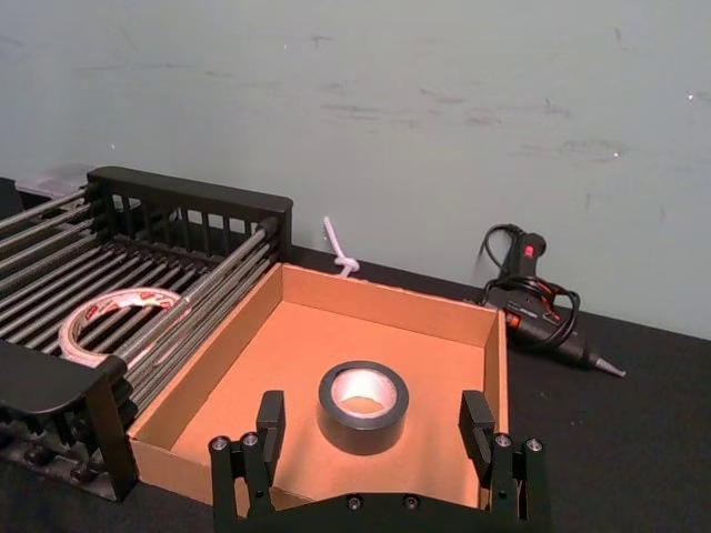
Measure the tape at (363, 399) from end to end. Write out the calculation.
Real size: about 6.2 cm
Edges: (361, 454), (365, 361)
Apparent size = sqrt((365 - 361)^2 + (454 - 361)^2) = 93 px
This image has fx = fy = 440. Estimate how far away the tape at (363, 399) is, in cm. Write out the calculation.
Distance from the camera = focal length * real size / apparent size = 440 * 6.2 / 93 = 29.3 cm
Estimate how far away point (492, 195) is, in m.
0.420
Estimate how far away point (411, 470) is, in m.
0.267
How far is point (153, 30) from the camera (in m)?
0.454
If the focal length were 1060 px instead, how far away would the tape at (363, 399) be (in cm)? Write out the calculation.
Distance from the camera = focal length * real size / apparent size = 1060 * 6.2 / 93 = 70.7 cm
